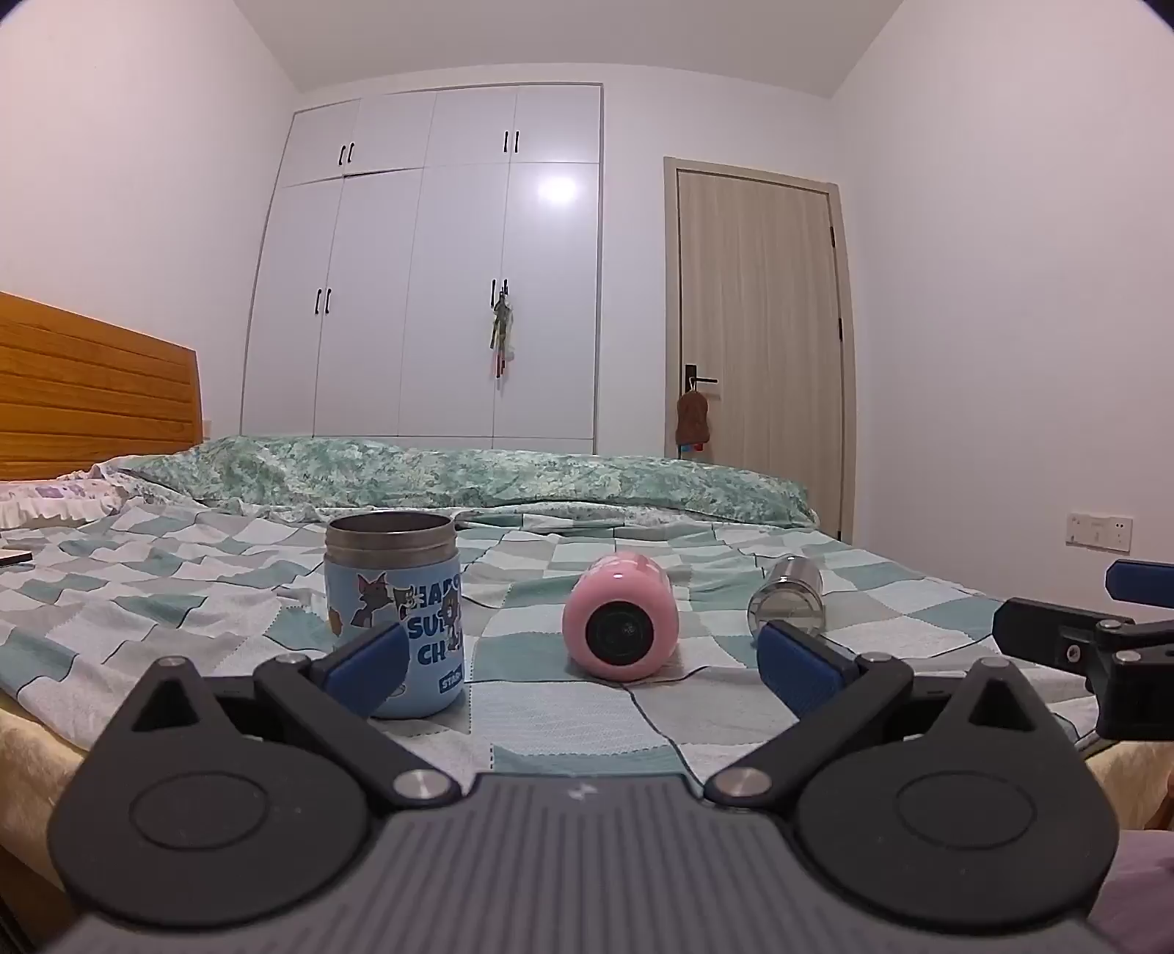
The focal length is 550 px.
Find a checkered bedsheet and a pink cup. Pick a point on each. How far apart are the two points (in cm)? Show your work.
Checkered bedsheet: at (551, 704), depth ≈ 31.6 cm
Pink cup: at (621, 616), depth ≈ 36.1 cm
Offset in the image plane ≈ 6.4 cm
Depth offset = 36.1 − 31.6 = 4.5 cm
Straight-line distance = √(offset in the image plane² + depth offset²) = √(6.4² + 4.5²) = 7.8 cm
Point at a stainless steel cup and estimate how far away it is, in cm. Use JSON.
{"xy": [787, 599], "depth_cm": 42.2}
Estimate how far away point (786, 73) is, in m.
2.207
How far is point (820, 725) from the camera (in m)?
0.072
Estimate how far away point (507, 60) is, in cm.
225.1
